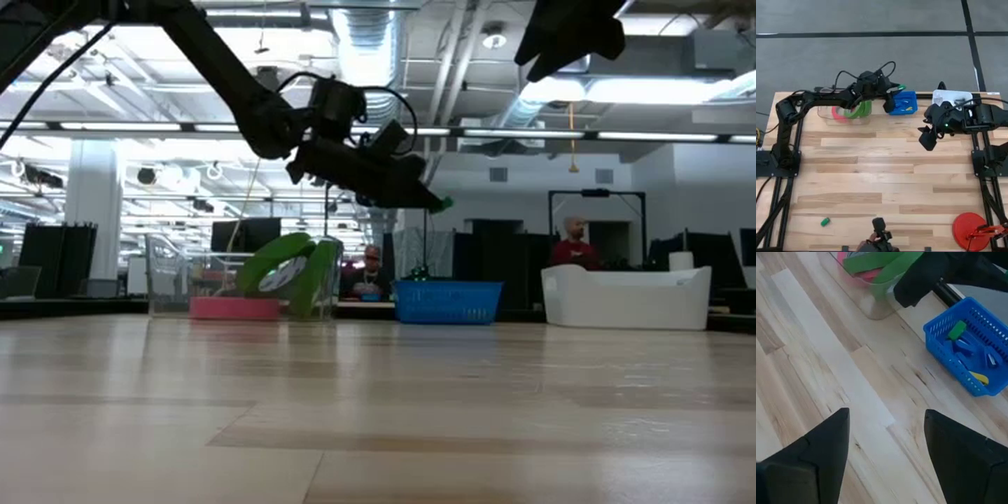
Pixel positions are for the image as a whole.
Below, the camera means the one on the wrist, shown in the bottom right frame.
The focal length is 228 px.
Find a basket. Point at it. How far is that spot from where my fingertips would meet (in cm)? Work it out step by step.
Where the fingertips would meet: at (888, 417), depth ≈ 10.9 cm
Basket: at (981, 354), depth ≈ 40.8 cm
Ahead = object depth - fingertip depth = 40.8 - 10.9 = 29.9 cm
Right of the fingertips ≈ 19.7 cm
Down from the fingertips ≈ -6.2 cm
Straight-line distance = √(ahead² + right² + down²) = √(29.9² + 19.7² + (-6.2)²) = 36.3 cm
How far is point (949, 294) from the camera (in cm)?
45.0
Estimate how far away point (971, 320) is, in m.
0.414
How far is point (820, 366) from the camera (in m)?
0.415
